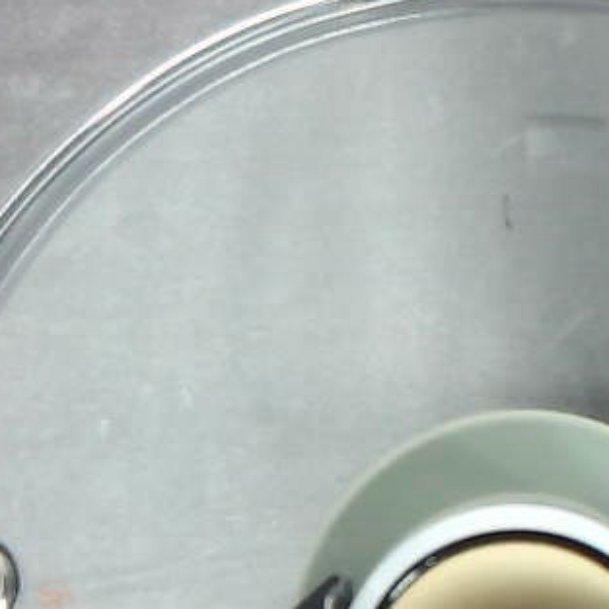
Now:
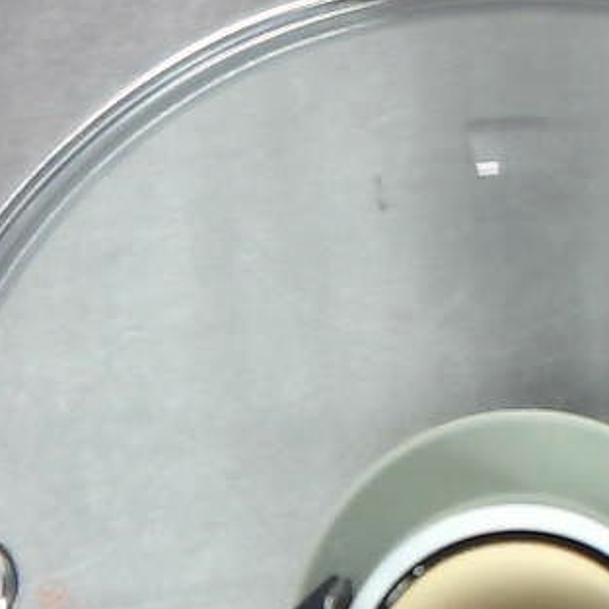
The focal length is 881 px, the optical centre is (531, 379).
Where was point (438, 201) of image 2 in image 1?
[562, 223]
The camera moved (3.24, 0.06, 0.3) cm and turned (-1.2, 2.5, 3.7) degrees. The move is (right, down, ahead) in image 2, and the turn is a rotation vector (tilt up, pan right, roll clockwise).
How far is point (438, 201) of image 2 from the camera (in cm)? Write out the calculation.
In image 1: (562, 223)
Lens distortion: small
Corrected for the turn = (562, 223) rotated by (1.2, -2.5, -3.7) degrees = (513, 204)
Shift in x = 513 - 438 = 75 px
Pixels from centre = 513 - 531 = -18 px
Depth = (focal length · move right - pixels from centre · move ahead) / shift = (881 · 3.24 - (-18) · 0.3) / 75 = (2854.44 - (-5.4)) / 75 = 2859.84 / 75 = 38.1 cm
